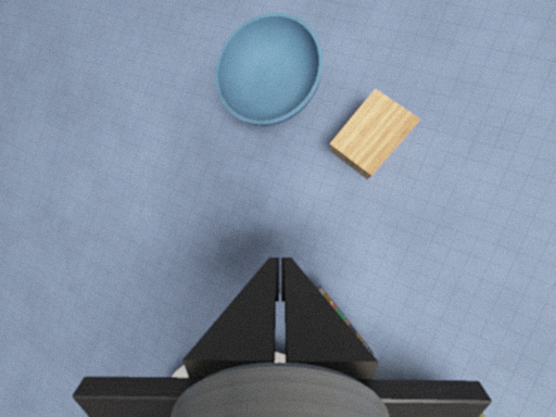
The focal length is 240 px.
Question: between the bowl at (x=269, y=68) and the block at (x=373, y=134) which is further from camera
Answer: The bowl.

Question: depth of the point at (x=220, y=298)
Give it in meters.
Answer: 0.228 m.

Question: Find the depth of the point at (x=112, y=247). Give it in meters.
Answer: 0.258 m.

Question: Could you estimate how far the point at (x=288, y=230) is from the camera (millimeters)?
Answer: 214 mm.

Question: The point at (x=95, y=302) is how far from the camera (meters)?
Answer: 0.262 m.

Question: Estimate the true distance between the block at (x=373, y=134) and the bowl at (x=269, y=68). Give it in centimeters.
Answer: 11.3 cm.

